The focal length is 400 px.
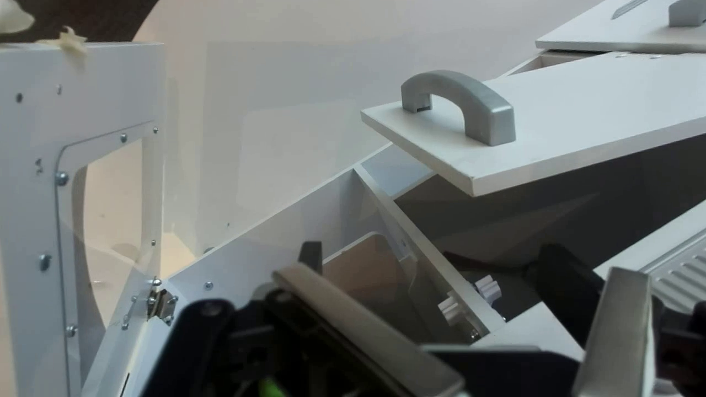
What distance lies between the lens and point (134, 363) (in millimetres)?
339

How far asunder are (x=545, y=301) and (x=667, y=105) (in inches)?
5.44

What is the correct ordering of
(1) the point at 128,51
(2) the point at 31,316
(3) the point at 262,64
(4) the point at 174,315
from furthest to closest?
(3) the point at 262,64
(4) the point at 174,315
(1) the point at 128,51
(2) the point at 31,316

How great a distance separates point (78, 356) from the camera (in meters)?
0.209

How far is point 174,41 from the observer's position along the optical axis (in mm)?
428

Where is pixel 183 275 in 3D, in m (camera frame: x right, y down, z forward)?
(-0.189, 0.084, 0.449)

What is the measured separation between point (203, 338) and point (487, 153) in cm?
14.7

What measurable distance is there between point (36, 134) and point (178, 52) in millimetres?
327

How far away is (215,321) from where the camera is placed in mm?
97

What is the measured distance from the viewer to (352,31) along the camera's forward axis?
46.8cm

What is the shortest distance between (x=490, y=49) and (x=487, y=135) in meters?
0.377

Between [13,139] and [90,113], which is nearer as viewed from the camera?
[13,139]

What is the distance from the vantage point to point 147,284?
390mm

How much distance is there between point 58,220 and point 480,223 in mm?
318

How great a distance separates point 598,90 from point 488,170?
0.135 metres

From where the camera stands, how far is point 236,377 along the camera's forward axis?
106 mm

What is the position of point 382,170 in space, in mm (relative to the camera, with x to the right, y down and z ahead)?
(32, -34, 463)

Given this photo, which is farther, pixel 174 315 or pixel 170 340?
pixel 174 315

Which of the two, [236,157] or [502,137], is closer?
[502,137]

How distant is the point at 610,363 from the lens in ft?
0.258

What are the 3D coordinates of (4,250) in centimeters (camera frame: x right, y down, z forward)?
(-11.4, 1.6, 13.2)

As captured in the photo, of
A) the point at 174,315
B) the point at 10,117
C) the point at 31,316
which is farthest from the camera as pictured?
the point at 174,315

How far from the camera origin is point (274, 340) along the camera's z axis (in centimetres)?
10.8
